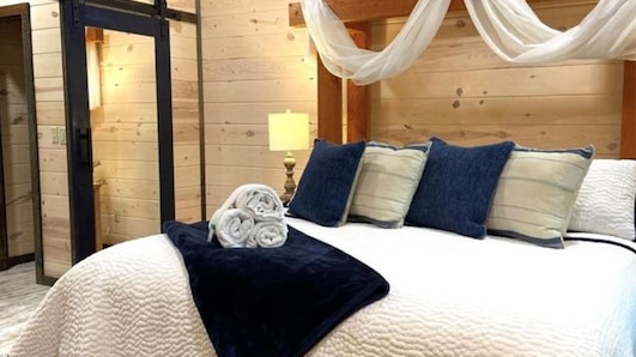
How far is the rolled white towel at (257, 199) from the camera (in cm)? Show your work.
Edge pixels: (227, 198), (284, 215)
Actual span ≈ 22.5 cm
Span in the image = √((284 - 227)² + (215 - 198)²) = 59 px
Focal length ≈ 620 px
Depth = focal length · actual span / span in the image = 620 · 22.5 / 59 = 236.4 cm
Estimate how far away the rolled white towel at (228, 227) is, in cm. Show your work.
Edge pixels: (209, 227), (253, 227)
Actual span ≈ 15.9 cm
Span in the image = 253 - 209 = 44 px
Depth = focal length · actual span / span in the image = 620 · 15.9 / 44 = 224.0 cm
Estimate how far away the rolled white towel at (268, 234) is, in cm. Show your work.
Edge pixels: (249, 234), (288, 234)
Actual span ≈ 14.0 cm
Span in the image = 288 - 249 = 39 px
Depth = focal length · actual span / span in the image = 620 · 14.0 / 39 = 222.6 cm
